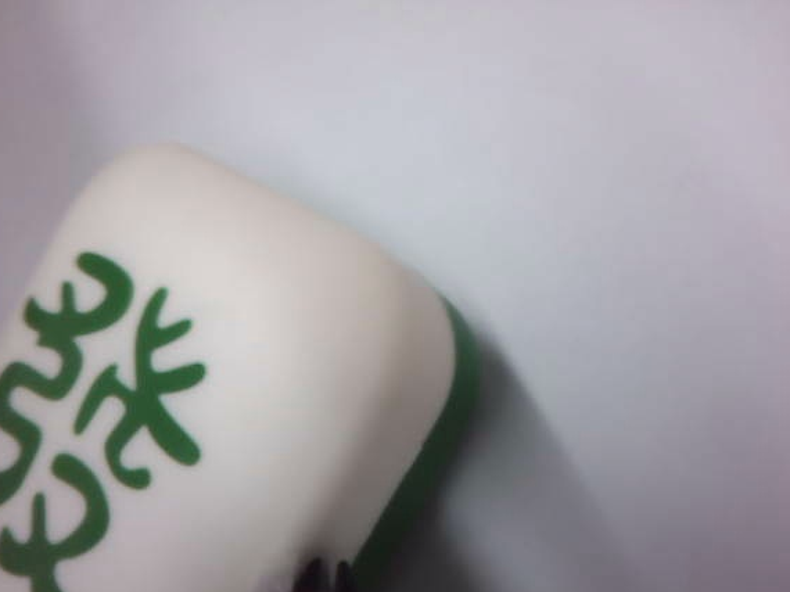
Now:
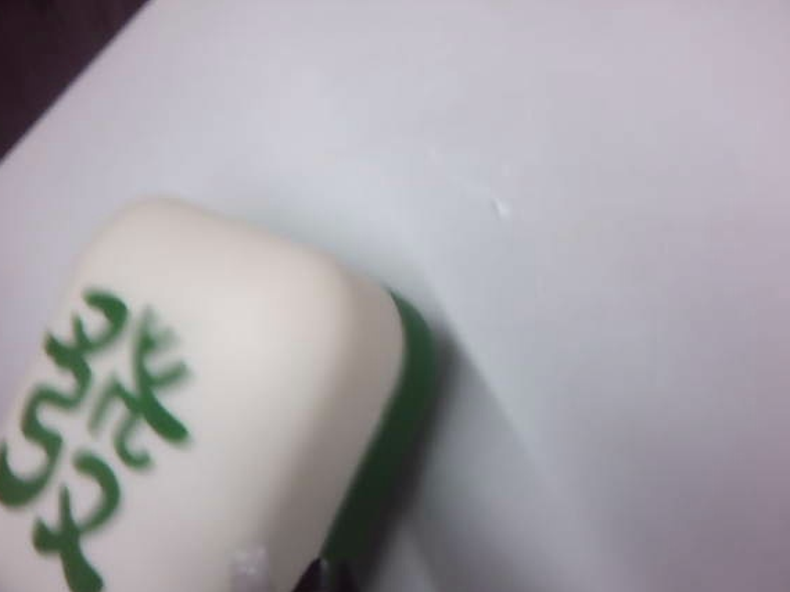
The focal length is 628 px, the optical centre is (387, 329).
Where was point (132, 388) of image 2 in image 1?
moved
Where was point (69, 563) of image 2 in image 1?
moved
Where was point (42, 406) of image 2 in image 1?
moved
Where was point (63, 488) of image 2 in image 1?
moved
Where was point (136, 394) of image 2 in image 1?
moved
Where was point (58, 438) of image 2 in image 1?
moved
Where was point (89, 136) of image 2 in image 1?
out of view
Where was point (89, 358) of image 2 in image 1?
moved
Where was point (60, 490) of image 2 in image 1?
moved
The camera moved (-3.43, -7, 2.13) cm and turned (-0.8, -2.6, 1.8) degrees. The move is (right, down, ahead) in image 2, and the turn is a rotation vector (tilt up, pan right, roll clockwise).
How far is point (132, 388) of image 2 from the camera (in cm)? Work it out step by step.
Match in image 1: it moved, so can't triangulate
Depth by eye: about 12.7 cm
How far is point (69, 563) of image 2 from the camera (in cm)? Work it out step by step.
Match in image 1: it moved, so can't triangulate
Depth by eye: about 12.4 cm
